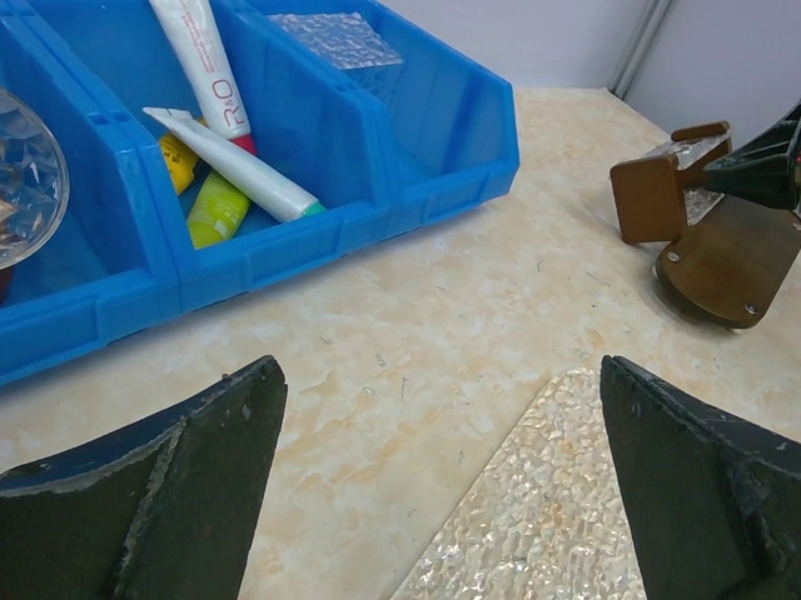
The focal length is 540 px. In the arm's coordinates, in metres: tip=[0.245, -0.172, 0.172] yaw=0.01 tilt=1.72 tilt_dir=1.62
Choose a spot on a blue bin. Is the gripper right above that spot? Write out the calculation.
Blue bin: pixel (95, 290)
Where the gripper would land: (364, 593)
Error right in the picture ~ -0.154 m
Error up in the picture ~ 0.103 m
Picture right, in the arm's axes = (cos(yaw), sin(yaw)) = (cos(0.01), sin(0.01)) = (1.000, 0.010)
Picture up, in the arm's axes = (-sin(yaw), cos(yaw)) = (-0.010, 1.000)
Move = error right * picture right + error up * picture up = -0.154 * (1.000, 0.010) + 0.103 * (-0.010, 1.000) = (-0.155, 0.101) m
Goal = tip + move = (0.245, -0.172) + (-0.155, 0.101) = (0.090, -0.071) m
Distance to move = sqrt((-0.155)**2 + 0.101**2) = 0.185 m
Lined up (within 0.02 m)? 0.185 >= 0.02, so no
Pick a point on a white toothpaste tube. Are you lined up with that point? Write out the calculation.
White toothpaste tube: pixel (217, 90)
Where the gripper would land: (364, 593)
Error right in the picture ~ -0.166 m
Error up in the picture ~ 0.327 m
Picture right, in the arm's axes = (cos(yaw), sin(yaw)) = (cos(0.01), sin(0.01)) = (1.000, 0.010)
Picture up, in the arm's axes = (-sin(yaw), cos(yaw)) = (-0.010, 1.000)
Move = error right * picture right + error up * picture up = -0.166 * (1.000, 0.010) + 0.327 * (-0.010, 1.000) = (-0.169, 0.325) m
Goal = tip + move = (0.245, -0.172) + (-0.169, 0.325) = (0.076, 0.153) m
Distance to move = sqrt((-0.169)**2 + 0.325**2) = 0.366 m
Lined up (within 0.02 m)? 0.366 >= 0.02, so no
